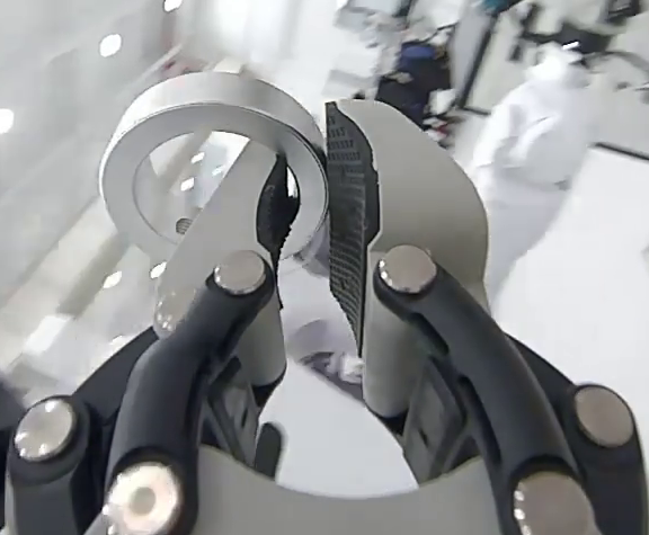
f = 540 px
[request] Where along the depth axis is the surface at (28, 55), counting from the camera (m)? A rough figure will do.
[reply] 4.1 m
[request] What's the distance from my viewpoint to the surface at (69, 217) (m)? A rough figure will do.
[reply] 5.2 m
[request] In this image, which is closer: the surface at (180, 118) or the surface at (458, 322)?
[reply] the surface at (458, 322)
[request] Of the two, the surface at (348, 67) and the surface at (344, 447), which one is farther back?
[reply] the surface at (348, 67)
